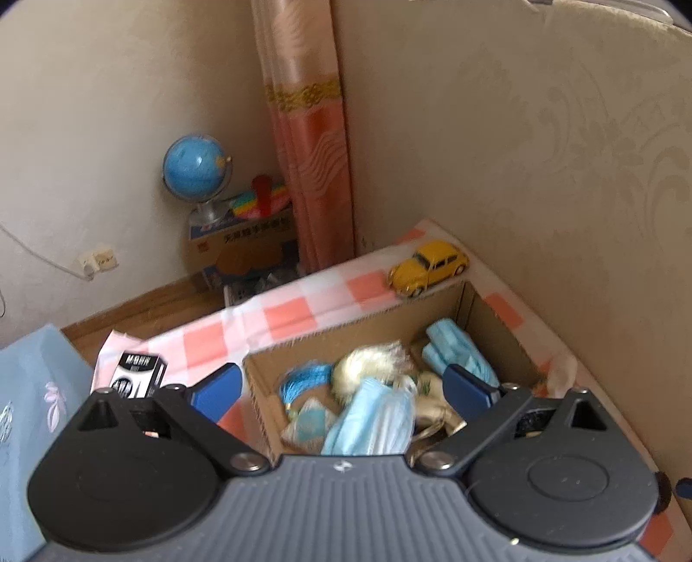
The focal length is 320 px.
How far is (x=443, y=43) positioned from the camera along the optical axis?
0.320 meters

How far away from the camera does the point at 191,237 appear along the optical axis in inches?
35.78

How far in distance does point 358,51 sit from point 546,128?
1.477ft

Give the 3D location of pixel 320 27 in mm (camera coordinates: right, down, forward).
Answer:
(-48, -565, 518)

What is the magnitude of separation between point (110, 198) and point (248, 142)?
538 mm

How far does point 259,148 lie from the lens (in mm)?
1027

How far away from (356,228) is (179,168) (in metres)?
0.545

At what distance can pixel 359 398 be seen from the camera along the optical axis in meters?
0.247

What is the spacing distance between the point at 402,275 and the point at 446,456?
344 millimetres

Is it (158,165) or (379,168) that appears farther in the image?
(158,165)

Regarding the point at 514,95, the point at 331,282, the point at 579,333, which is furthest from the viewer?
the point at 331,282

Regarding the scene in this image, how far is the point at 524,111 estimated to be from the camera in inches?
10.50

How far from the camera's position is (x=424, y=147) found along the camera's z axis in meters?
0.470

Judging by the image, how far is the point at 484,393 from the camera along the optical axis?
0.098 metres

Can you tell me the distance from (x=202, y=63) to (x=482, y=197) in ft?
3.082

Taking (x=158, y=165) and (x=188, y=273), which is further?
(x=188, y=273)

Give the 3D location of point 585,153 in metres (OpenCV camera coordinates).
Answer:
(0.230, -0.130, 0.219)

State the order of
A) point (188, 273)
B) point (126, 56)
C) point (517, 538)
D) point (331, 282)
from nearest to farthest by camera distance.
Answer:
point (517, 538) → point (331, 282) → point (126, 56) → point (188, 273)

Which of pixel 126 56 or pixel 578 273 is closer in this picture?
pixel 578 273

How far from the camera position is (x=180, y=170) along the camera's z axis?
789 millimetres

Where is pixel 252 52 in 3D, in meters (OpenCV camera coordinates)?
(-0.290, -0.769, 0.800)

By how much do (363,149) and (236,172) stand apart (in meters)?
0.568

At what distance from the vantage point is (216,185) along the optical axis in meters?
0.887
